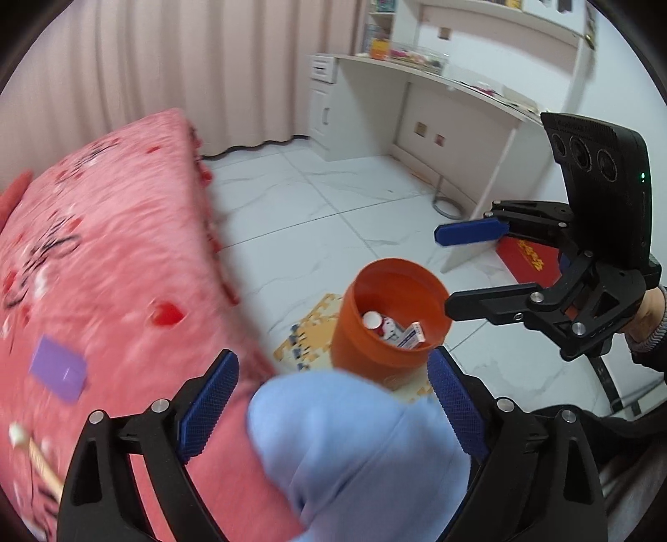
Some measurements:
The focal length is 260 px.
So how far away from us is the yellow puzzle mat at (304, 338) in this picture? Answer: 78.5 centimetres
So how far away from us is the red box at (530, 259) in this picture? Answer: 95.4 centimetres
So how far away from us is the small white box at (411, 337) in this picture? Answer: 64.1 centimetres
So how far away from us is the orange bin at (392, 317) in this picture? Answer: 70.8 centimetres
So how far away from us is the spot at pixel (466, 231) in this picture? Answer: 17.1 centimetres
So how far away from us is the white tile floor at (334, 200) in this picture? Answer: 126.2 centimetres
